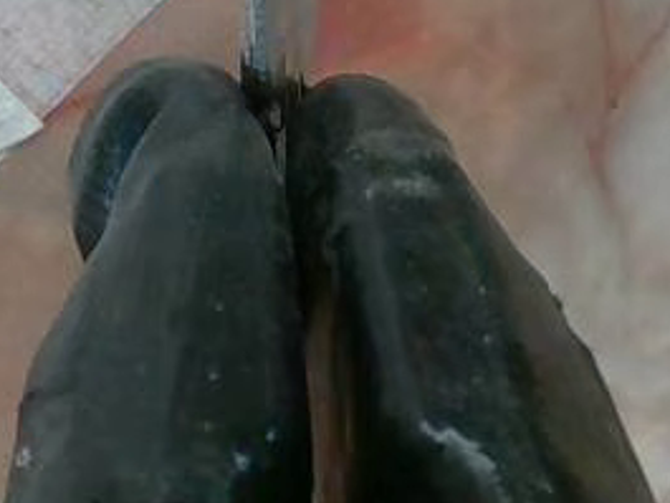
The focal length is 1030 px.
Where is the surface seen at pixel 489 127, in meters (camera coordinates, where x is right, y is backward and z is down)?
(0.027, -0.184, -0.022)

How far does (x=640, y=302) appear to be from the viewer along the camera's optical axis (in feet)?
0.749

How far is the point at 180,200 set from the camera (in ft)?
0.230

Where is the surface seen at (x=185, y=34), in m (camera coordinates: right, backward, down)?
(-0.022, -0.143, -0.031)

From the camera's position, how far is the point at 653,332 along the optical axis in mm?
236

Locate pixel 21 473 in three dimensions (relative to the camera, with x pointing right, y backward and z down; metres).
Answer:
(-0.019, -0.062, 0.013)

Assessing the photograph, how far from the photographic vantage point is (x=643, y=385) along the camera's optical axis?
242mm

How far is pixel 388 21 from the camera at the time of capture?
162 mm

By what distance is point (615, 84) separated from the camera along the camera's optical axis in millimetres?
196

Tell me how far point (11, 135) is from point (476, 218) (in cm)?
8.6

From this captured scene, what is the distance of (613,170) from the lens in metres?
0.206

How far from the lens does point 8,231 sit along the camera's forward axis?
0.144 metres

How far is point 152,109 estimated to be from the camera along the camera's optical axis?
0.339 feet
